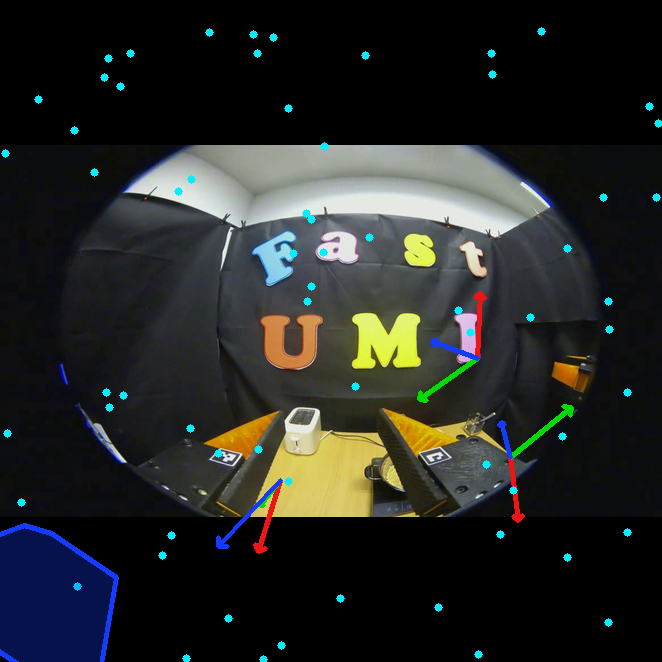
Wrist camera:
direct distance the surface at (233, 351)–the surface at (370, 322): 24.7 inches
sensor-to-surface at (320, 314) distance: 28.1 inches
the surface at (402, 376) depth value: 26.7 inches
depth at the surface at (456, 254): 25.3 inches
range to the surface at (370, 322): 27.3 inches
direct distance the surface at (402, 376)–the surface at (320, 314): 17.2 inches
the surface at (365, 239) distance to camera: 27.4 inches
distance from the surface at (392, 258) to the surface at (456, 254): 13.5 inches
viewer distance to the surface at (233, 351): 29.7 inches
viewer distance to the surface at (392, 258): 26.8 inches
